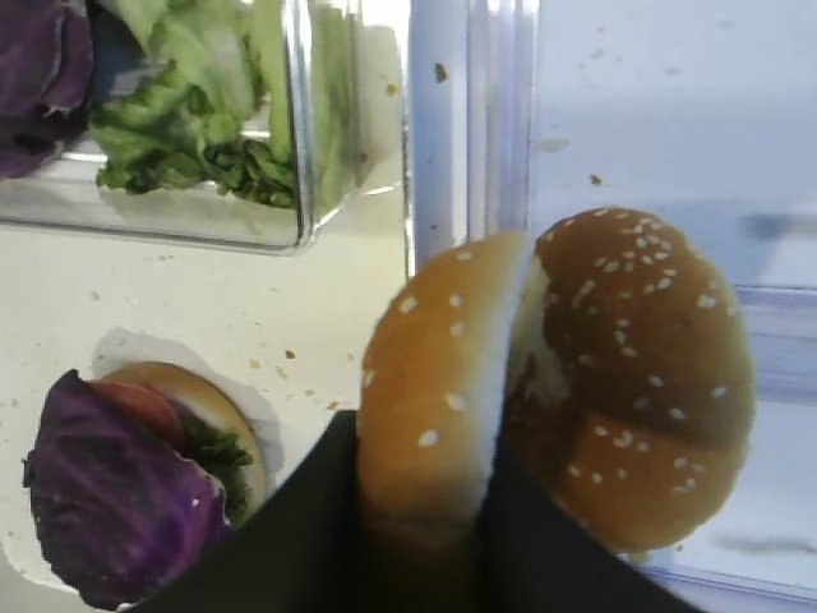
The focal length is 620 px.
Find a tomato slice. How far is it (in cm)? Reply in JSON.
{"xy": [146, 405], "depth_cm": 24.0}
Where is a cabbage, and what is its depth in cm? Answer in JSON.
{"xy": [125, 511], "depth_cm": 22.9}
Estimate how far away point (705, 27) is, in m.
0.173
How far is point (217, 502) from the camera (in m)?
0.231
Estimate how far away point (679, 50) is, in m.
0.177
